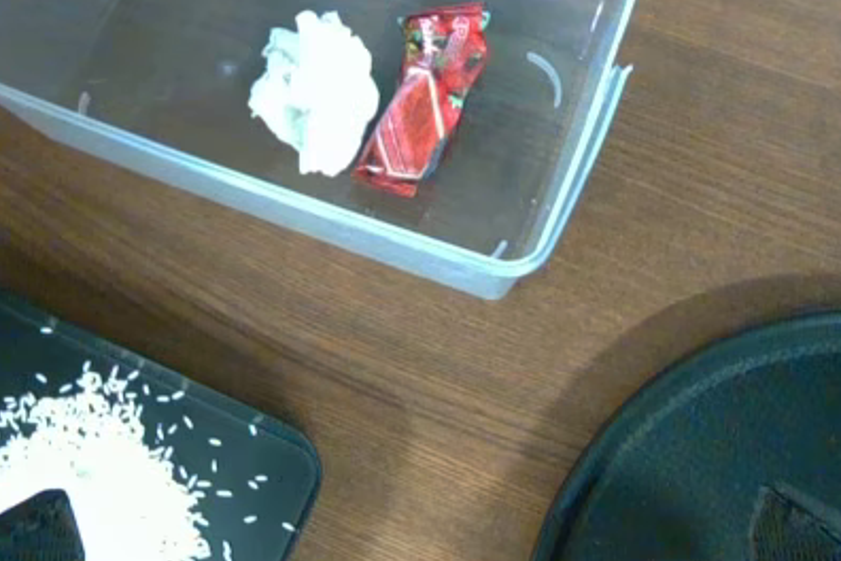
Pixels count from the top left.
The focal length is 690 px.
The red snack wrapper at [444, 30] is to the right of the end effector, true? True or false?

true

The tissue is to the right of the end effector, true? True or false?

false

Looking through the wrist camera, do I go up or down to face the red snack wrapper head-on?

Up from the camera's view.

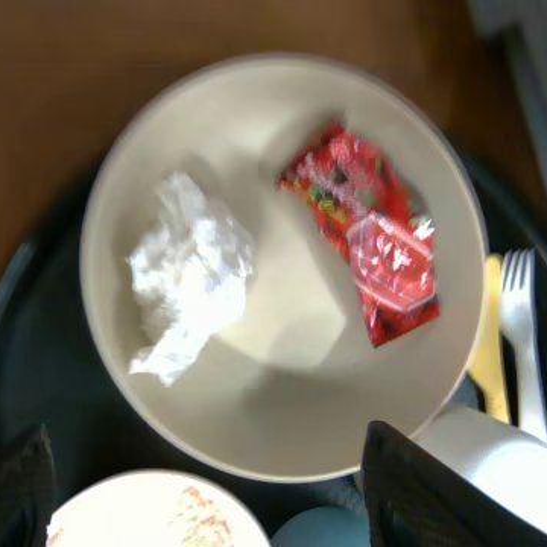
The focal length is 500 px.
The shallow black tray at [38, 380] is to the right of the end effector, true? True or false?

false

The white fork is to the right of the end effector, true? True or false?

true

